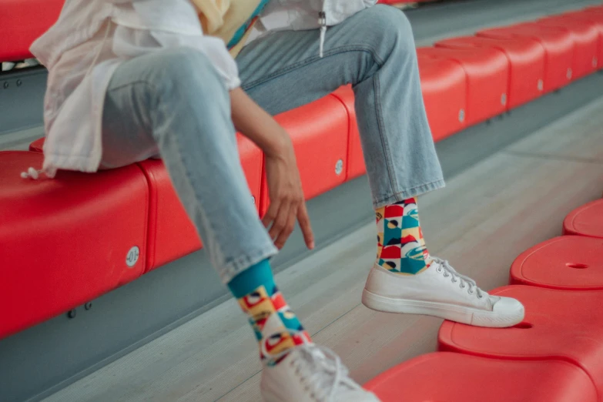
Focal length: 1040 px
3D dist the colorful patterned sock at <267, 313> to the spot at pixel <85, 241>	0.49 metres
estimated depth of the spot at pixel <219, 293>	2.49 metres
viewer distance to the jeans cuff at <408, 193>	2.00 metres
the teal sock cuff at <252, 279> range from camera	1.60 metres
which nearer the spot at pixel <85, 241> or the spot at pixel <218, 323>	the spot at pixel <85, 241>
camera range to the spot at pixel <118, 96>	1.69 metres
